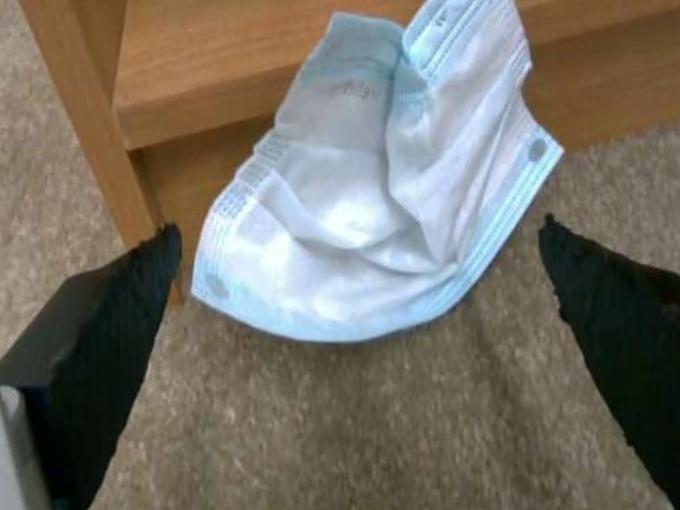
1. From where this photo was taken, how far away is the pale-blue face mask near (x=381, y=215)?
about 6.8 inches
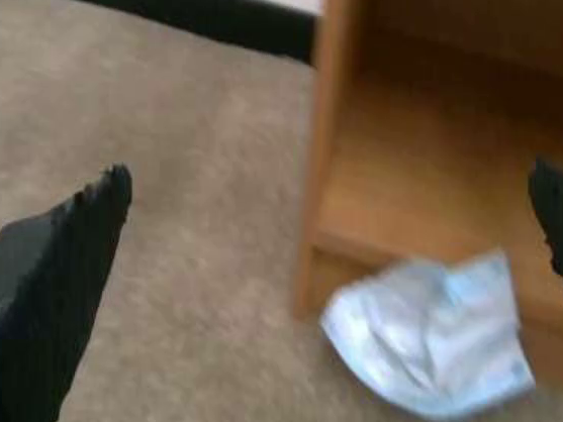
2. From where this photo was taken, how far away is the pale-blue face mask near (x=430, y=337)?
about 13.6 inches
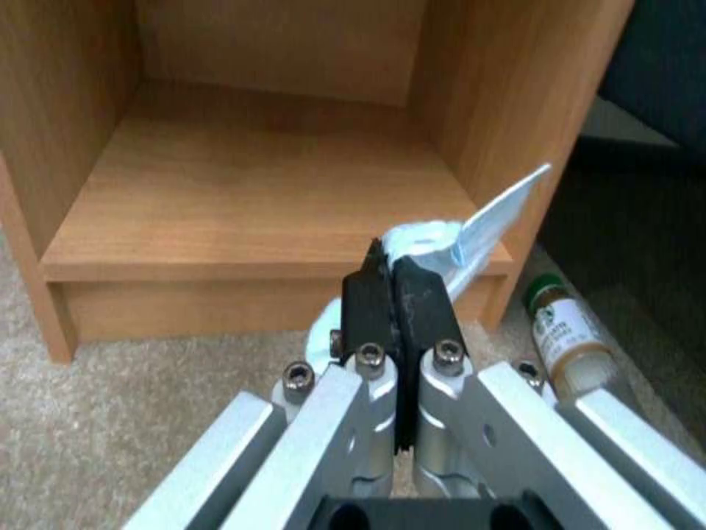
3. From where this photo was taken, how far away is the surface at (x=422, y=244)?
about 5.2 inches
